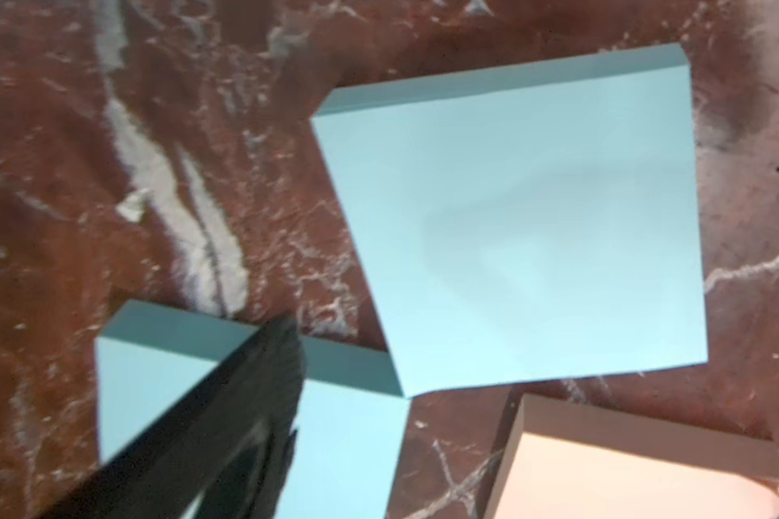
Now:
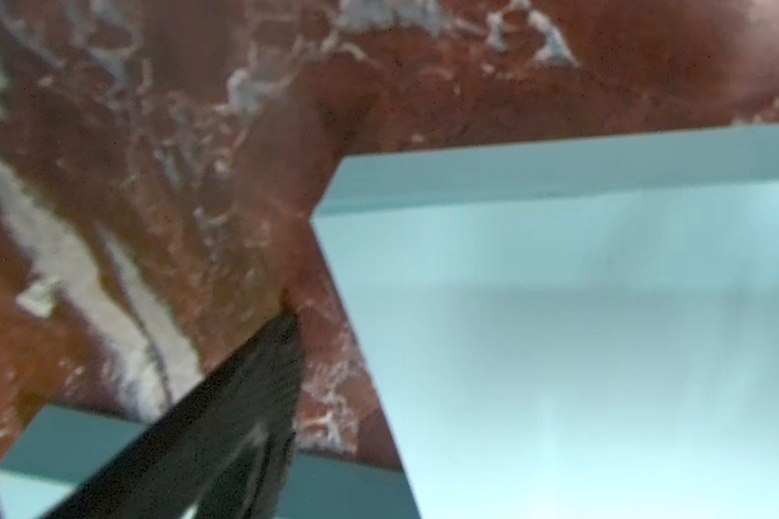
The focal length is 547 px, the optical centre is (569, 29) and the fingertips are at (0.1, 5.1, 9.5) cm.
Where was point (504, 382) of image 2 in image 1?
[455, 237]
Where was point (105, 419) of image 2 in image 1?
[172, 310]
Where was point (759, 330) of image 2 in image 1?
[614, 200]
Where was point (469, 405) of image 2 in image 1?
[429, 267]
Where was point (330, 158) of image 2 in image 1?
[333, 87]
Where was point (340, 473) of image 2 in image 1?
[344, 351]
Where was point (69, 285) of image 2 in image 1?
[154, 194]
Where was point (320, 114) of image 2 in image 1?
[328, 56]
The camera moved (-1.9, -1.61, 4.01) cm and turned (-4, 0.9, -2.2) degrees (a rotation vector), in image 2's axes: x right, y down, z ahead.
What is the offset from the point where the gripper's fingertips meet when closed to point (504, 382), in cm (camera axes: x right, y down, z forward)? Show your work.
Match in image 1: (455, 237)
Lens distortion: small
Without the rotation = (455, 237) rotated by (4, -0.9, 2.2) degrees = (442, 190)
Shift in y = 190 - 382 = -192 px
Pixels from centre = 190 - 29 = 161 px
Depth = (focal length · move down - pixels from centre · move ahead) / shift = (547 · (-1.61) - 161 · 4.01) / (-192) = (-880.67 - 645.61) / (-192) = -1526.28 / (-192) = 7.9 cm
Right of the camera ≈ -0.9 cm
Down from the camera ≈ 4.8 cm
From the fingertips = (right, down, depth) - fingertips = (-0.9, 4.8, 7.9) - (0.1, 5.1, 9.5) = (-1.0, -0.3, -1.6) cm
Between the fingers? yes
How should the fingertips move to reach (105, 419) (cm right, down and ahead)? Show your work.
Match in image 1: (172, 310)
Lens distortion: small
Without the rotation = (172, 310) rotated by (4, -0.9, 2.2) degrees = (162, 251)
Shift in y = 251 - 419 = -168 px
Pixels from centre = 251 - 29 = 222 px
Depth = (focal length · move down - pixels from centre · move ahead) / shift = (547 · (-1.61) - 222 · 4.01) / (-168) = (-880.67 - 890.22) / (-168) = -1770.89 / (-168) = 10.5 cm
Right of the camera ≈ -8.9 cm
Down from the camera ≈ 7.0 cm
From the fingertips = (right, down, depth) - fingertips = (-8.9, 7.0, 10.5) - (0.1, 5.1, 9.5) = (-9.0, 1.9, 1.0) cm
Between the fingers? no
